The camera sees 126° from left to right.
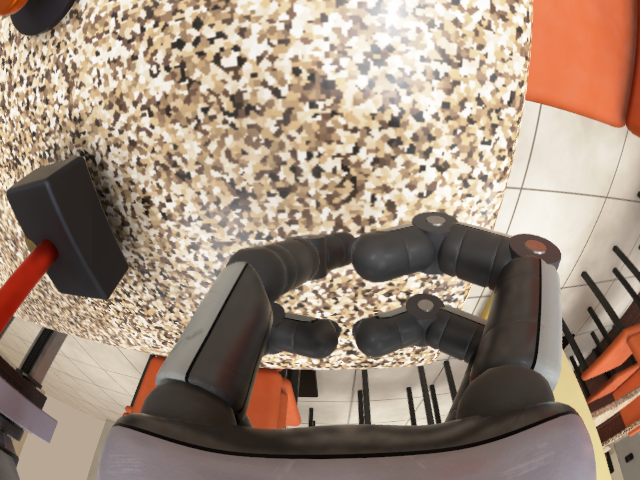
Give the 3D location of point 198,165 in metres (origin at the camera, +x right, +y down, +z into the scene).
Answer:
(-0.071, -0.043, 0.156)

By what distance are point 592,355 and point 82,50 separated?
11.467ft

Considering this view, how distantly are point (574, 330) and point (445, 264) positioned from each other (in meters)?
2.490

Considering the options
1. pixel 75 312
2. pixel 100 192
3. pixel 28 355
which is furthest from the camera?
pixel 28 355

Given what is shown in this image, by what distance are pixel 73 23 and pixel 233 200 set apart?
16.3 cm

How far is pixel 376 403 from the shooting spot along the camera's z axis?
80.56 inches

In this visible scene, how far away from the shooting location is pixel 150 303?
23.4 cm

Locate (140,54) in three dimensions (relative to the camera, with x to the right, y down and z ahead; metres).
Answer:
(-0.098, -0.101, 0.114)

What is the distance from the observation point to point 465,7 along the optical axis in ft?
0.322

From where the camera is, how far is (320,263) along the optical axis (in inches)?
4.42

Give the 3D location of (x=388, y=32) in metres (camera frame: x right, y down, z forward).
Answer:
(0.033, -0.099, 0.111)

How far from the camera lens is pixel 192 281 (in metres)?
0.213

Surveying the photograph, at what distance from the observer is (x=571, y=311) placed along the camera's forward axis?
1.395 meters

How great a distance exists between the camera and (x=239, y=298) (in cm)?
6.5

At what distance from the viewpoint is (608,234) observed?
3.364 ft

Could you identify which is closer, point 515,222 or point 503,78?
point 503,78

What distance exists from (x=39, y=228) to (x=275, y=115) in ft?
0.527

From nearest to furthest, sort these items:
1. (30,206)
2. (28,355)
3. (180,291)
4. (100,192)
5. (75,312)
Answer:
(30,206), (100,192), (180,291), (75,312), (28,355)

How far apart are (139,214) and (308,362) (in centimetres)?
20.8

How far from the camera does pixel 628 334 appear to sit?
0.773 meters

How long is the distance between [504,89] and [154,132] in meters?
0.199

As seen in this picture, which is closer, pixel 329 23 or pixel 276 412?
pixel 329 23

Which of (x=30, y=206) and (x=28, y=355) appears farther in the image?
(x=28, y=355)
